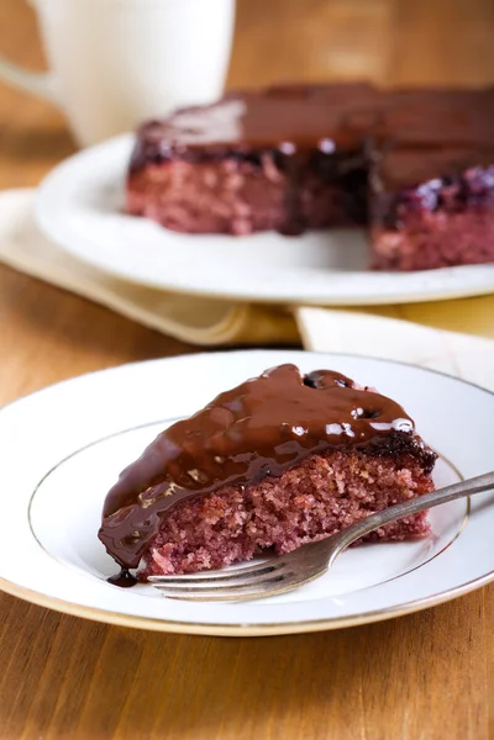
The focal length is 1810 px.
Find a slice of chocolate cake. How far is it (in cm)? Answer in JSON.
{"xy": [267, 474], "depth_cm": 58.2}
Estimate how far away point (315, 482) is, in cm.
58.6
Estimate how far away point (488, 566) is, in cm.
53.6
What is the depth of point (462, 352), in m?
0.709
